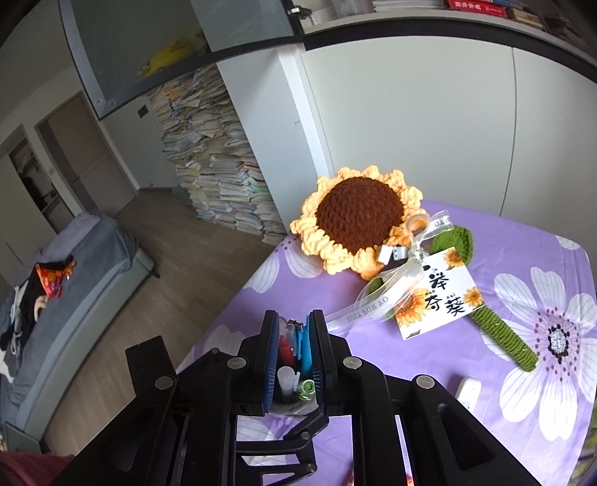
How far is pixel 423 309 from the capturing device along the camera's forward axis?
0.780 ft

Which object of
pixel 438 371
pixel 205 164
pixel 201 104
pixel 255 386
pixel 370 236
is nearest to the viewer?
pixel 255 386

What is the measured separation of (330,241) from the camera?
0.336m

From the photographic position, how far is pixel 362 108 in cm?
52.9

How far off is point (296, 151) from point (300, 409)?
2.164 ft

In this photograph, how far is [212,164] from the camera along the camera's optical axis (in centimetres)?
113.8

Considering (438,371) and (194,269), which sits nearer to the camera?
(438,371)

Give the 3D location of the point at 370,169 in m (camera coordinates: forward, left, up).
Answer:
(0.399, -0.127, 0.131)

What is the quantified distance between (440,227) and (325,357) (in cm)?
28.1

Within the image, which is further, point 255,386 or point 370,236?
point 370,236

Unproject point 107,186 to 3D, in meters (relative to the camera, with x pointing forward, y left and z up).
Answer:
(2.686, 2.839, 0.886)

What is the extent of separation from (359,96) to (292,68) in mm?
186

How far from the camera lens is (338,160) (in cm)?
69.6

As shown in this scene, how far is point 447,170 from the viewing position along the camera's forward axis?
1.678 ft

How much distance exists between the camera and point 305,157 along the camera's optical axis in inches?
26.58

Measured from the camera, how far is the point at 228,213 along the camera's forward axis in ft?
4.538

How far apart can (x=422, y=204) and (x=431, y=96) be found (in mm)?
270

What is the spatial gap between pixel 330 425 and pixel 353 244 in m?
0.227

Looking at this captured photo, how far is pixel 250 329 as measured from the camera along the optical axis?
315 mm

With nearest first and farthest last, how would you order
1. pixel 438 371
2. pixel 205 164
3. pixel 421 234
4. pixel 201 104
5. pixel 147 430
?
pixel 147 430 → pixel 438 371 → pixel 421 234 → pixel 201 104 → pixel 205 164

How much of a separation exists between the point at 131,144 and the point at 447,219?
126.94 inches

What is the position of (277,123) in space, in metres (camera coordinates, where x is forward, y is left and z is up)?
(0.631, 0.058, 0.345)

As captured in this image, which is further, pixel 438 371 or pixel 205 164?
pixel 205 164
